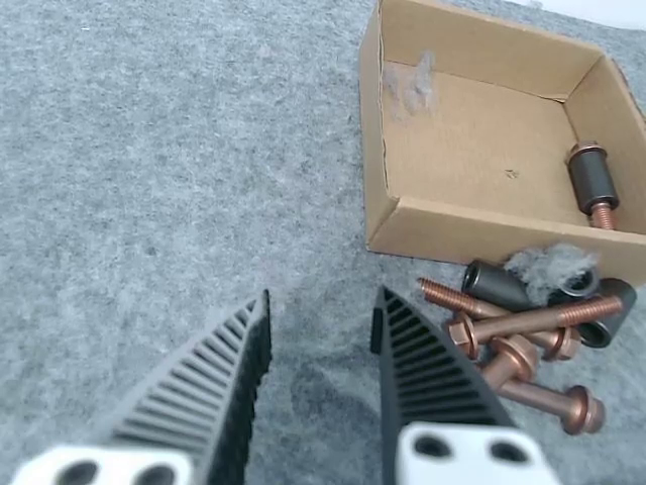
Input: I want to know how far the spot at 242,328 is from the camera. In mm, please.
Output: 111 millimetres
Input: Estimate how far the spot at 213,111 lies from the spot at 147,457 in the physical scene. In mm, please.
Output: 207 millimetres
Input: Is the spot at 147,457 further away from the camera than the spot at 312,205? Answer yes or no.
Output: no
Input: Taking the spot at 221,256 as the reference, how far behind it is the spot at 213,111 in depth in mm?
Output: 50 millimetres
Input: Give the depth of the spot at 106,280 relative to the camera. In mm, please.
Output: 181 millimetres
